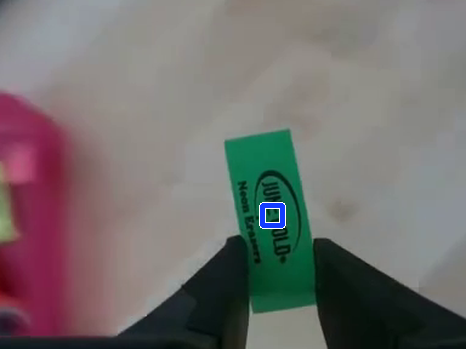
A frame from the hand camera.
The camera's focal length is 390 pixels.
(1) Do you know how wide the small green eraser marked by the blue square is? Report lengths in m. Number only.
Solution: 0.018
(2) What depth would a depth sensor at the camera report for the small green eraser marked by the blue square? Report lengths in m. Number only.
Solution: 0.102
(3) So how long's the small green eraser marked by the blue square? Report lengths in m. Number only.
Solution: 0.046
